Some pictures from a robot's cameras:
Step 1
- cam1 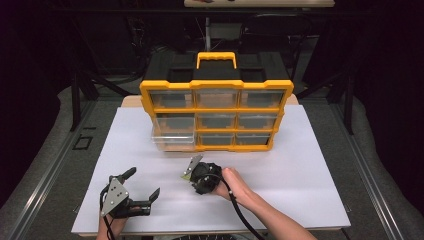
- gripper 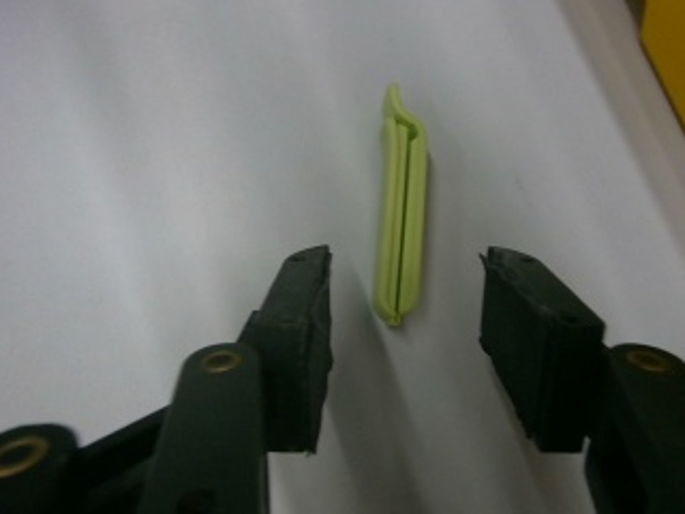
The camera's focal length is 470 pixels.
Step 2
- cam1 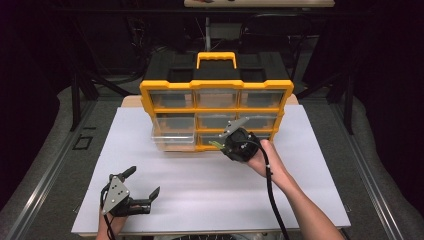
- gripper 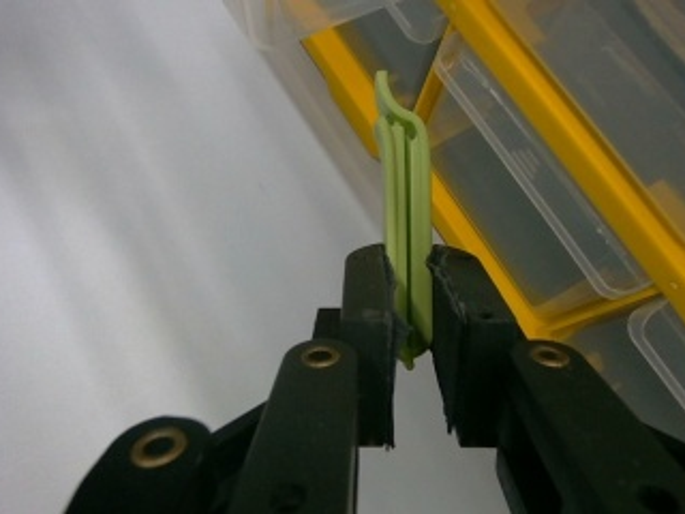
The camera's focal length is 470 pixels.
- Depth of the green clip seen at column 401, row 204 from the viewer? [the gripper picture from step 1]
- 124 millimetres.
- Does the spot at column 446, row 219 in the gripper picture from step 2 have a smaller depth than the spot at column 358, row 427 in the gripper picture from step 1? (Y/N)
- N.
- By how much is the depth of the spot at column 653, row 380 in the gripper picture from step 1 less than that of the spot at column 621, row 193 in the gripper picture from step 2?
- 80 millimetres.
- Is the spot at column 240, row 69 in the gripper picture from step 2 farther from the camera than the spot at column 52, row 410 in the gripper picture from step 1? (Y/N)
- Y.
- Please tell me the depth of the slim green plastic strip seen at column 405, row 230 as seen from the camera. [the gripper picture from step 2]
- 86 millimetres.
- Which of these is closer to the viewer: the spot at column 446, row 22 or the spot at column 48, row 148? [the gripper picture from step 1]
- The spot at column 48, row 148.
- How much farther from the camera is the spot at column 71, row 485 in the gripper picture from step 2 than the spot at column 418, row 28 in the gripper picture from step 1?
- 55 millimetres.
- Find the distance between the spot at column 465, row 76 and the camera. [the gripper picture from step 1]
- 148 millimetres.
